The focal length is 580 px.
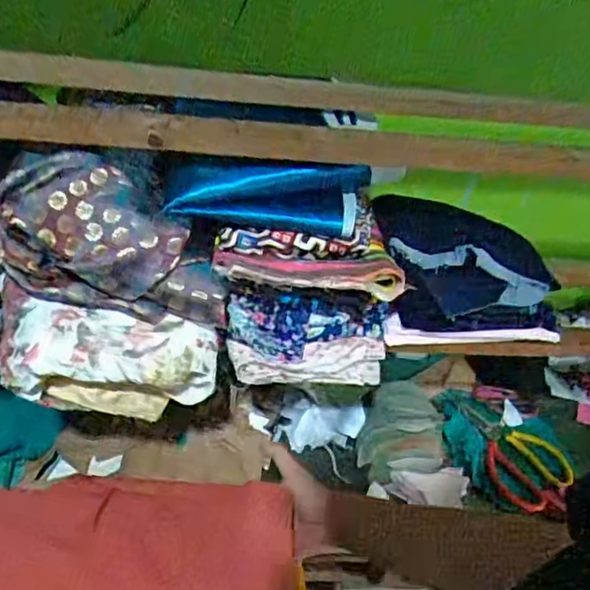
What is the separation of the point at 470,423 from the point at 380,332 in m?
0.323

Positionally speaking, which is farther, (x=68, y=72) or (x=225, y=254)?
(x=68, y=72)

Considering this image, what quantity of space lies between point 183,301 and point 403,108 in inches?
15.67

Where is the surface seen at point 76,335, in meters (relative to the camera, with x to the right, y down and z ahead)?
(-0.209, 0.038, 0.559)

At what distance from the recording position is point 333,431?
2.772ft

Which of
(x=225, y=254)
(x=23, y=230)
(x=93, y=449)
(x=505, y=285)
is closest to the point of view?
(x=23, y=230)

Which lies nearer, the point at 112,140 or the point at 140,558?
the point at 112,140

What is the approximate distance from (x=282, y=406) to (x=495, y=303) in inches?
14.35

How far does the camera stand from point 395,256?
64.0 centimetres

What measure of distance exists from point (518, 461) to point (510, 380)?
7.49 inches

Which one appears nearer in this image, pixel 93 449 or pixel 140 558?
pixel 140 558

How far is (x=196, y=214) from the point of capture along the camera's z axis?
0.570m

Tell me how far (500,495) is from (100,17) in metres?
0.792

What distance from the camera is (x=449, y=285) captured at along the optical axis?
2.125 ft

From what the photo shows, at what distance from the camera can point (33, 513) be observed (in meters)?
0.621

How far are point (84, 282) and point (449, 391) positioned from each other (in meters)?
0.650

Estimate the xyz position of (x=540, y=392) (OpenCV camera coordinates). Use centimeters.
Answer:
(42.2, 16.8, 100.3)

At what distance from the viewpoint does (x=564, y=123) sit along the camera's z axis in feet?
2.454

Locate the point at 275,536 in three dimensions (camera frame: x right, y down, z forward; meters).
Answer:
(-0.018, 0.218, 0.529)

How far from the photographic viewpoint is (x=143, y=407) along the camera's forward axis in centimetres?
62.3

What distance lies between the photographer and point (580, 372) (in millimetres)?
1013

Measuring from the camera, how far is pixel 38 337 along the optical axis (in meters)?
0.549

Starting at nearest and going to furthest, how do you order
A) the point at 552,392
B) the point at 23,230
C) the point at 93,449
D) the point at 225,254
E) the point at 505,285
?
the point at 23,230 < the point at 225,254 < the point at 505,285 < the point at 93,449 < the point at 552,392
